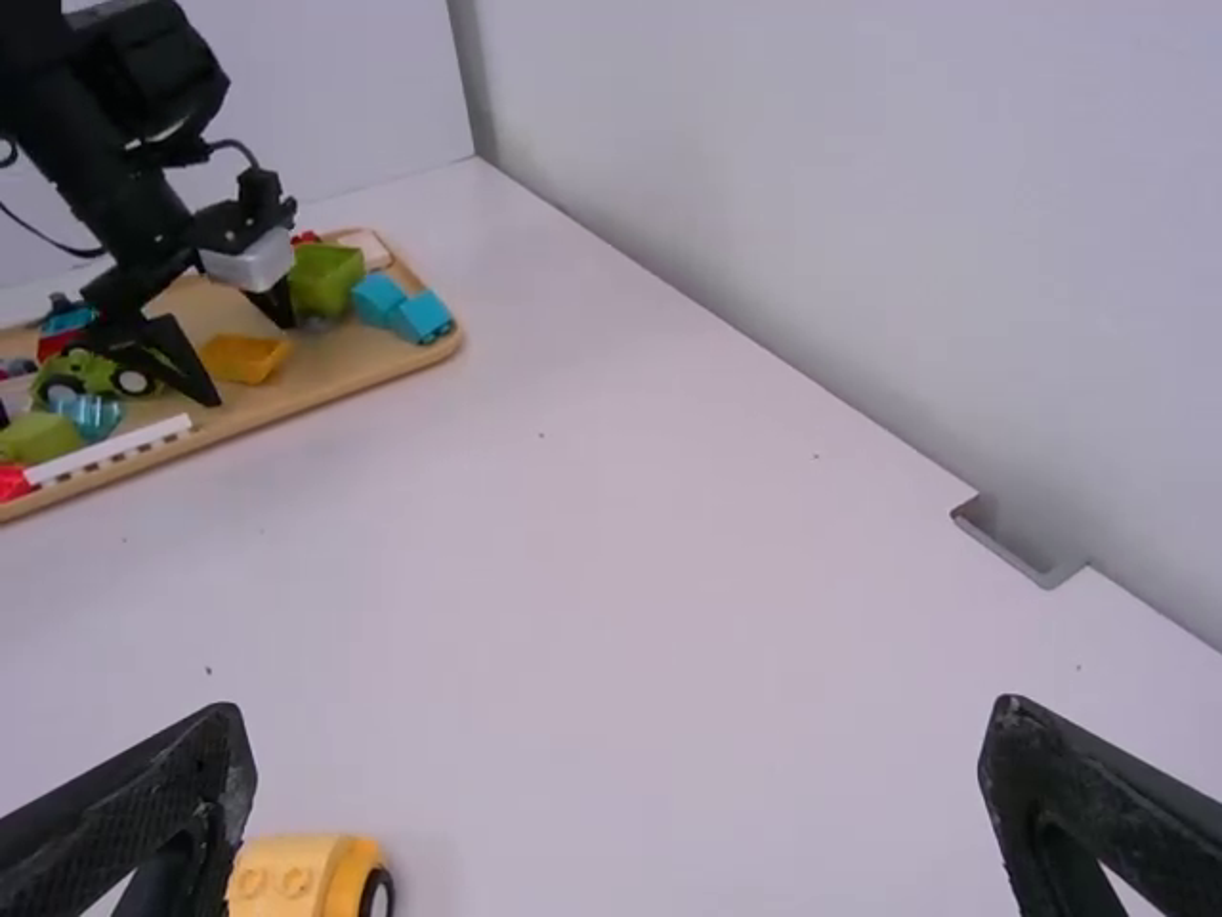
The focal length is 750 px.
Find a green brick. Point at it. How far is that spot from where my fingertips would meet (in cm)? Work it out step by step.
Where the fingertips would meet: at (618, 741), depth: about 9.5 cm
Green brick: at (327, 281), depth: about 58.2 cm
Forward = object depth - fingertip depth = 58.2 - 9.5 = 48.7 cm
Right of the fingertips: about -22.4 cm
Down from the fingertips: about -18.0 cm
Distance = sqrt(forward^2 + right^2 + down^2) = sqrt(48.7^2 + (-22.4)^2 + (-18.0)^2) = 56.5 cm
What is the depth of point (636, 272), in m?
0.66
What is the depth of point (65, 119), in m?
0.42
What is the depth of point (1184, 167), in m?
0.30
